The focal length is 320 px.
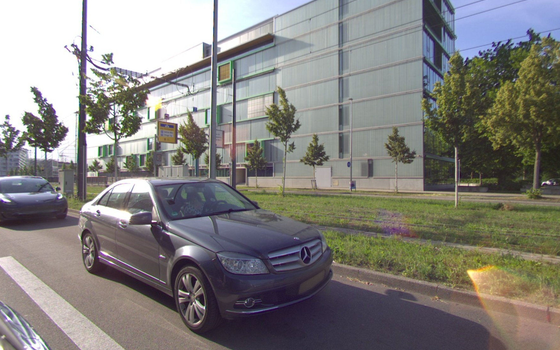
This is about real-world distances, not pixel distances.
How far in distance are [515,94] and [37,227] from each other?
28.8 meters

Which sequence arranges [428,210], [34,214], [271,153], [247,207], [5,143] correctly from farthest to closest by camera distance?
[271,153] → [5,143] → [428,210] → [34,214] → [247,207]

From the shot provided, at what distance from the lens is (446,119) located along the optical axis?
535 inches

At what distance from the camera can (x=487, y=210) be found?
517 inches

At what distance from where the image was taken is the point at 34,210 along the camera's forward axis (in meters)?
9.43

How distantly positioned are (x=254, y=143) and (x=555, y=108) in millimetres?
37195

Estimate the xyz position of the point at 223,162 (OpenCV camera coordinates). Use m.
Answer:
(-10.18, -2.13, 57.03)

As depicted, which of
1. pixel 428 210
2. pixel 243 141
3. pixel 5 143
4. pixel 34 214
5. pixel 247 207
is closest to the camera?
pixel 247 207

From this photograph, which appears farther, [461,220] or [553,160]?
[553,160]

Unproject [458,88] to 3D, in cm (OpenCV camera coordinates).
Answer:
(732, -347, 1310)

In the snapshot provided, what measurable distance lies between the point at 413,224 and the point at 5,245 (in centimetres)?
1025

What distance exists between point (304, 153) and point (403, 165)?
1404 cm

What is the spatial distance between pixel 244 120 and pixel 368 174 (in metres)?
23.8

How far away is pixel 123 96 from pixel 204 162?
4851cm

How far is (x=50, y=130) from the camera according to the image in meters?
19.0

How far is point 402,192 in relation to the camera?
35.0 m

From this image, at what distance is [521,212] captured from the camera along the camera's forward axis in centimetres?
1272

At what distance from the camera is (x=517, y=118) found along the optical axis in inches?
1046

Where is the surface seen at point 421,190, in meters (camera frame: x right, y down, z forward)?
(15.60, 1.67, 35.35)

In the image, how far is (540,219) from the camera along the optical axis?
1050 centimetres

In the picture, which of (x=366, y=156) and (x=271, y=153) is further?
(x=271, y=153)

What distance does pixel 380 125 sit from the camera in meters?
38.5

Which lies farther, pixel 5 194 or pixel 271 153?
pixel 271 153
